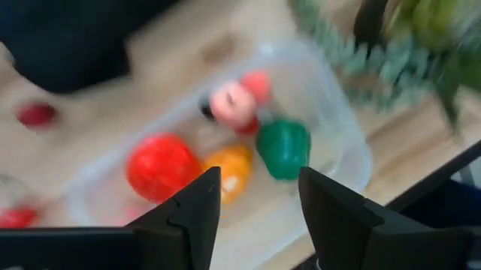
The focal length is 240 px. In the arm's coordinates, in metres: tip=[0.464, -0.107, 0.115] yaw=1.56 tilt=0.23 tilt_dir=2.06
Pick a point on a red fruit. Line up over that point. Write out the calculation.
Red fruit: pixel (159, 165)
Where the gripper would land: (227, 127)
Error right in the image: about -0.056 m
Error up in the image: about -0.016 m
Image right, in the arm's axes = (cos(yaw), sin(yaw)) = (cos(1.56), sin(1.56)) = (0.011, 1.000)
Image up, in the arm's axes = (-sin(yaw), cos(yaw)) = (-1.000, 0.011)
Move = error right * image right + error up * image up = -0.056 * (0.011, 1.000) + (-0.016) * (-1.000, 0.011) = (0.015, -0.056) m
Target = tip + move = (0.464, -0.107) + (0.015, -0.056) = (0.479, -0.163) m
Length of the move = sqrt(0.015^2 + (-0.056)^2) = 0.058 m
Lined up to begin with (within 0.02 m)? 0.058 >= 0.02, so no
